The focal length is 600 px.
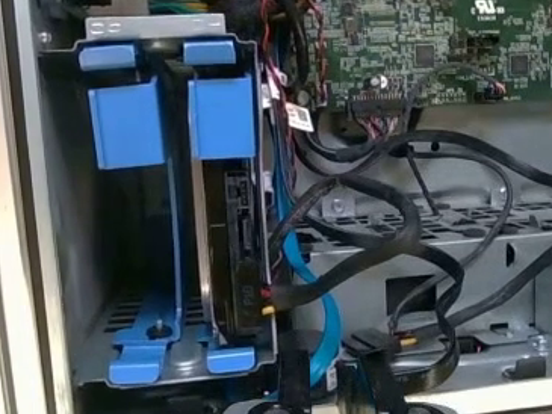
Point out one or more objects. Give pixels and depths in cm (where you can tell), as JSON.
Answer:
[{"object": "blue cable", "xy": [309, 277]}, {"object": "disk", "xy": [238, 253], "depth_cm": 20.9}]

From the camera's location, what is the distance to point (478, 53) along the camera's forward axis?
13.63 inches

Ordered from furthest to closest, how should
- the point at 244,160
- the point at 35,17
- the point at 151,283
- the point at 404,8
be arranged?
1. the point at 404,8
2. the point at 151,283
3. the point at 244,160
4. the point at 35,17

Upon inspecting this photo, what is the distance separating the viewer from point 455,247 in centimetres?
27.6

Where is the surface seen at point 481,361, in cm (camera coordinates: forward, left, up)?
(24.3, -8.4, -6.3)

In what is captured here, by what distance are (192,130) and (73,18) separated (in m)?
0.060

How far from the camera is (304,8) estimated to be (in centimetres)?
27.7

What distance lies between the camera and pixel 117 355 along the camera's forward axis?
0.218 m

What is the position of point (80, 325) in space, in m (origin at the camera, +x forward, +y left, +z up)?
(0.227, 0.073, -0.045)

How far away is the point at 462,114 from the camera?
36.1cm

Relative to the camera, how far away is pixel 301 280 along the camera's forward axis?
0.255 metres

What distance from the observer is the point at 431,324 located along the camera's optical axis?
0.270 meters

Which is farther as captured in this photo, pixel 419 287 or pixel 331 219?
pixel 331 219

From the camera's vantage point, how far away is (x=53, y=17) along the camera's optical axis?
192mm

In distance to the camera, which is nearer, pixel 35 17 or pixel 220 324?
pixel 35 17

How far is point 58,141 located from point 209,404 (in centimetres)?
10.2

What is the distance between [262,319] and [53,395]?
0.071 meters

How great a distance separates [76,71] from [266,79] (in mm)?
102
